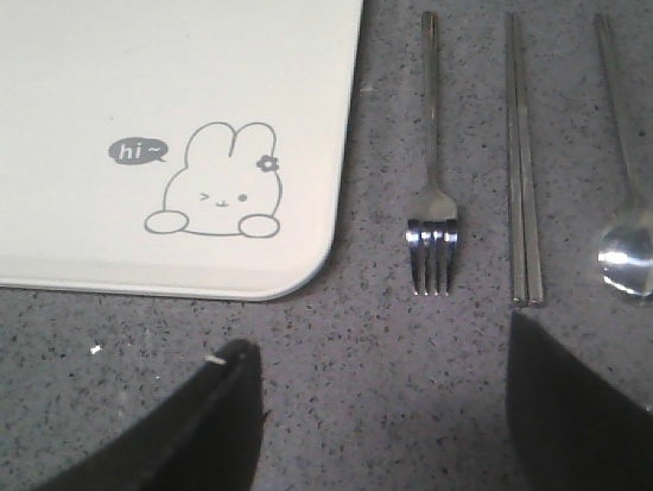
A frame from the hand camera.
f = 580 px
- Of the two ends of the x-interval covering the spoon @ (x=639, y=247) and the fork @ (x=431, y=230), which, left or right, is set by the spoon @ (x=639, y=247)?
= right
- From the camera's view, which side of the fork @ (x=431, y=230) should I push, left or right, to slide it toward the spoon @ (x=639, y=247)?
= left
